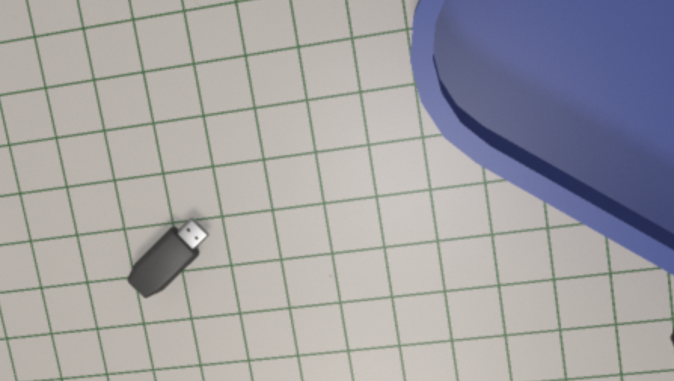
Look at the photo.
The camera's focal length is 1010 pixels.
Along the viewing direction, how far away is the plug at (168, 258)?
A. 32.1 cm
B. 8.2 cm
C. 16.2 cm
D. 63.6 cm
A
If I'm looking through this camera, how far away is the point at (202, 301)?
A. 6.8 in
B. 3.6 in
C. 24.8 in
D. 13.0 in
D
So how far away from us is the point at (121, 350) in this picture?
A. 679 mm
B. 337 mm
B
